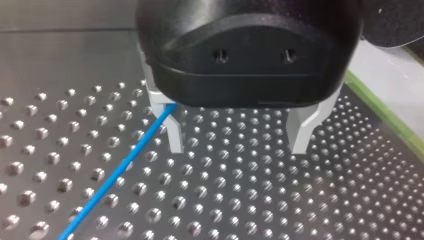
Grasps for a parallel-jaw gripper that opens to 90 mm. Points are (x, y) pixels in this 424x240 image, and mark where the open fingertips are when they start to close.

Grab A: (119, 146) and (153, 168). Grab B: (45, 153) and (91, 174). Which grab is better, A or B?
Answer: A

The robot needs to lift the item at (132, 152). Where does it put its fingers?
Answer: [[116, 138], [162, 166]]

